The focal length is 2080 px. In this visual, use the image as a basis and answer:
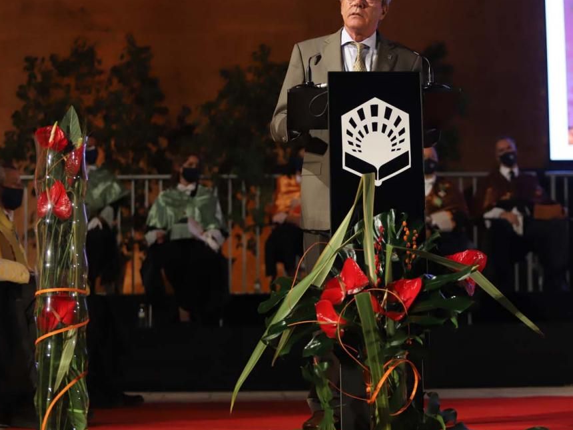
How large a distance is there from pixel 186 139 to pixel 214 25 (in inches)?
96.5

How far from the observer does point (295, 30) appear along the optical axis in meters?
17.8

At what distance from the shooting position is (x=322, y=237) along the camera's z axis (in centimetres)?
665

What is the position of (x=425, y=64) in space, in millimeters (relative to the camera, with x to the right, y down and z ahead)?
(444, -481, 6636)

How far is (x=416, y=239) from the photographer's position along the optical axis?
5.97 meters

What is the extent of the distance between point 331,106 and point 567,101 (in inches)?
381

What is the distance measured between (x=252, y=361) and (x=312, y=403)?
1.12 m

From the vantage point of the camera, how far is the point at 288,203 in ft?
45.3

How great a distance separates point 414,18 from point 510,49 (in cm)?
87

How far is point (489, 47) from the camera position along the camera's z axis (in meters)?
17.7

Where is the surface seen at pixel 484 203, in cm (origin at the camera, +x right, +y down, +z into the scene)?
(129, -7, 1359)

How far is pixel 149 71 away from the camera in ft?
56.9

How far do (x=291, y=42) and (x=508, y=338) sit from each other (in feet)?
23.2

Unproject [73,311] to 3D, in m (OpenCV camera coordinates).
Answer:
(-0.66, 0.30, 6.45)

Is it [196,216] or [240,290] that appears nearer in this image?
[196,216]

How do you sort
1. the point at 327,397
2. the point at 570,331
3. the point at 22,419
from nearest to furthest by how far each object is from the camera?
the point at 327,397, the point at 22,419, the point at 570,331

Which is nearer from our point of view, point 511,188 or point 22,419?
point 22,419

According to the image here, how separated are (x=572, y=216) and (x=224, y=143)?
2.58 m

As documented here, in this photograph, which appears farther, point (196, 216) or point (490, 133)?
point (490, 133)

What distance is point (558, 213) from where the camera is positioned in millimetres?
13586

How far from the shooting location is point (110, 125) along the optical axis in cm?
1588

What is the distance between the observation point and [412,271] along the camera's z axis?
19.7 ft

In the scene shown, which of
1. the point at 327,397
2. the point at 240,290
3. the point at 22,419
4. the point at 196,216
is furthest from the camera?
the point at 240,290
